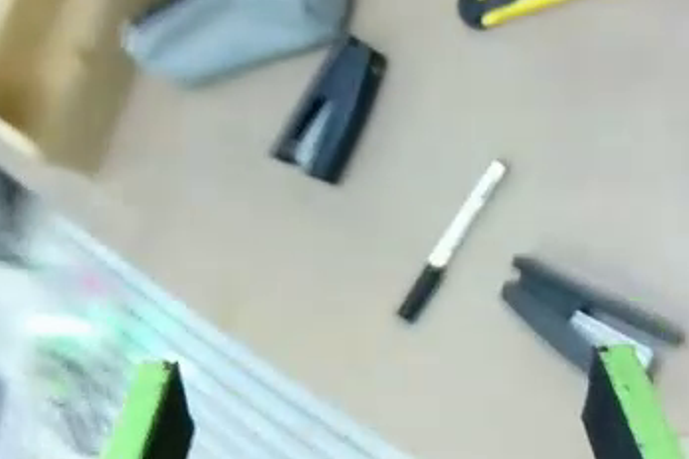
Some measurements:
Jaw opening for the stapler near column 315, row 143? 5.6 cm
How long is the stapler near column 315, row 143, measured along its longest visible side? 11.0 cm
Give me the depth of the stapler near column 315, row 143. 57.5 cm
